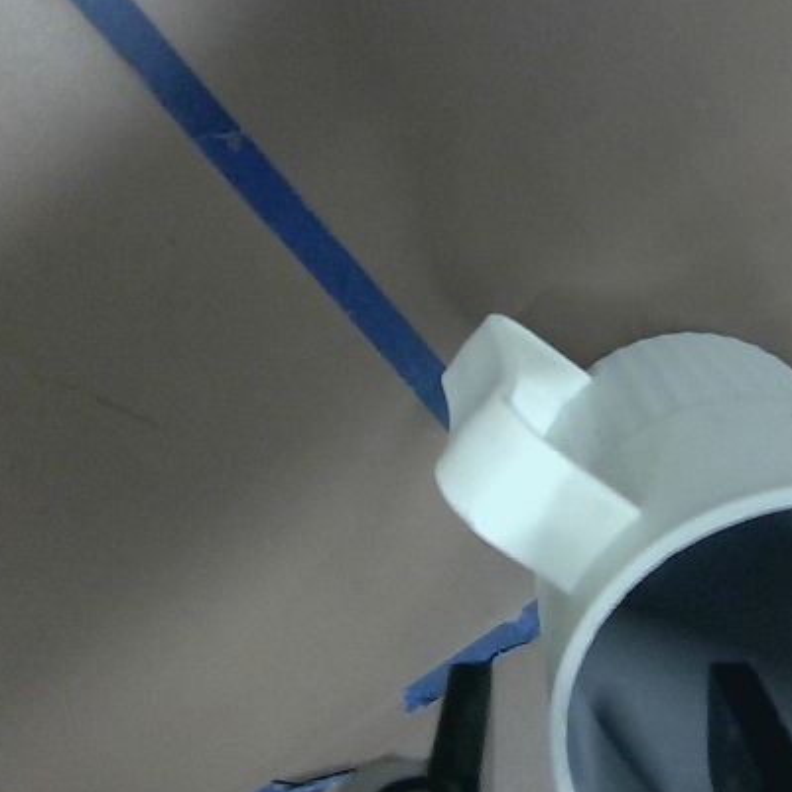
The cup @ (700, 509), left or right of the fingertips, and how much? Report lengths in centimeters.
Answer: Right by 1.3 centimeters
